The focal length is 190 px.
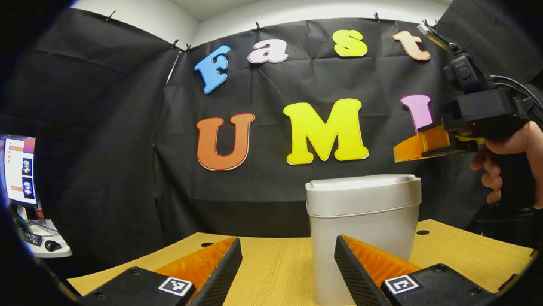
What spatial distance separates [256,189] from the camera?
763 millimetres

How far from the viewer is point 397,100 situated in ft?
2.170

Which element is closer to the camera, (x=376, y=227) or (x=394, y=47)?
(x=376, y=227)

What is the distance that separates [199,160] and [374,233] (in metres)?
0.777

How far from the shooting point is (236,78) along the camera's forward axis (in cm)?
87.0

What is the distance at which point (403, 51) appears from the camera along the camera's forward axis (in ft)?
2.192

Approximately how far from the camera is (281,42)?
33.37 inches

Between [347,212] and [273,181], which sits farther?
[273,181]

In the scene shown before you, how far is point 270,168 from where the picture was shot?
76.2 centimetres

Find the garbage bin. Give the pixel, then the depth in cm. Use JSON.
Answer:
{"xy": [363, 234], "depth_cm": 21.7}

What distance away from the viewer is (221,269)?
0.094 m

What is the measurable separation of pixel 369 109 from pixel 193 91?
2.827 ft

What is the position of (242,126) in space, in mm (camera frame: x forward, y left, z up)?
(813, 125, 129)

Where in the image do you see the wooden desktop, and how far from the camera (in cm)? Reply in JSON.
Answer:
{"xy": [275, 293], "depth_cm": 29.9}

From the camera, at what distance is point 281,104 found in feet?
2.584

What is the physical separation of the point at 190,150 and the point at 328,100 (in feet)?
2.180

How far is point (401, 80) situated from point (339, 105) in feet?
1.148

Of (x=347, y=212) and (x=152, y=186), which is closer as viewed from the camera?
(x=347, y=212)

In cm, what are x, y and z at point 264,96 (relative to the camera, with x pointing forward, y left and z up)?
(81.5, 3.6, 28.3)
